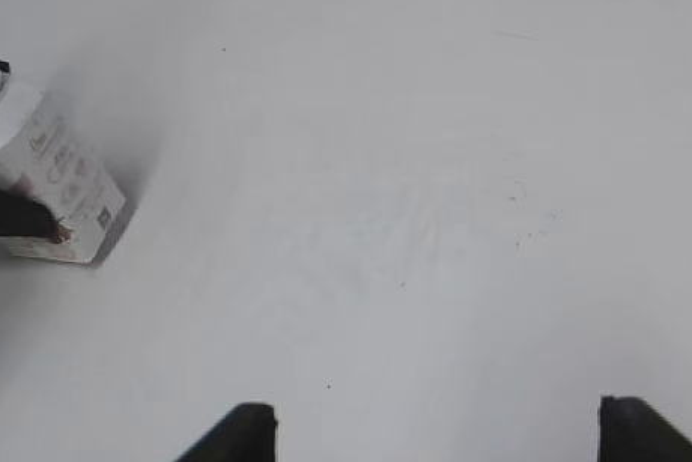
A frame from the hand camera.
Q: Which way must you shift to be aligned with the bottle at (x=53, y=179): left or right? Use a full sentence.
A: The side of the gripper that the bottle at (x=53, y=179) is on is the left.
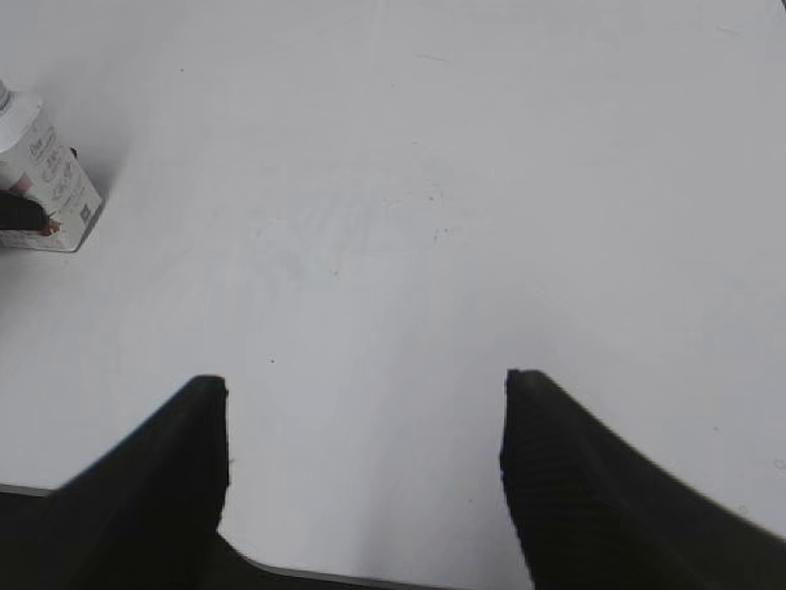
Q: Which way must you shift to be aligned with the bottle at (x=27, y=168): left or right? Use a full sentence.
A: The side of the gripper that the bottle at (x=27, y=168) is on is the left.
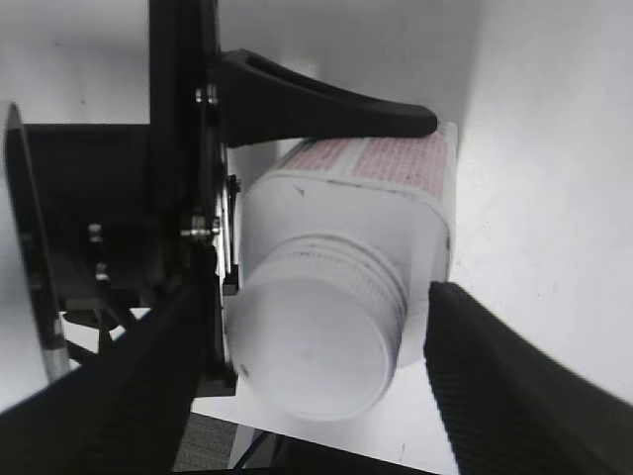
Q: Which way must you shift to be aligned with the bottle at (x=396, y=188): left or right? Use a full sentence.
A: The side of the gripper that the bottle at (x=396, y=188) is on is the right.
